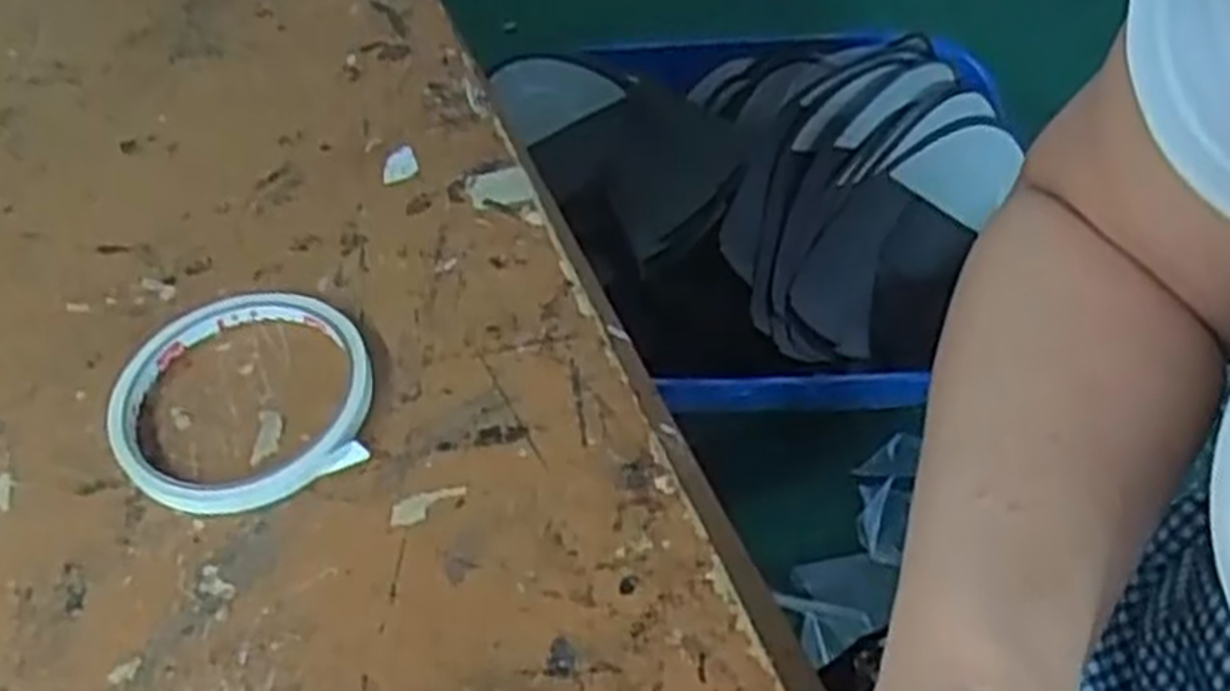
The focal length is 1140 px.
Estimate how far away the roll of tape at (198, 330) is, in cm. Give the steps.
Opposite edges: (107, 403), (372, 403)
Real span ≈ 9.2 cm
Span in pixels = 372 − 107 = 265 px
Distance = focal length × real span / span in pixels = 1140 × 9.2 / 265 = 39.6 cm
